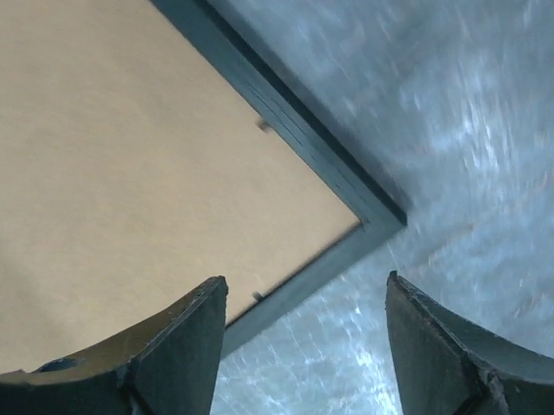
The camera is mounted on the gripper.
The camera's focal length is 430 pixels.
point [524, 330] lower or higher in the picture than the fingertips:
Lower.
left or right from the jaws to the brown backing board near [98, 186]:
Left.
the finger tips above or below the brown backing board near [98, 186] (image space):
Below.
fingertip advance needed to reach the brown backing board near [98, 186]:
99 mm.
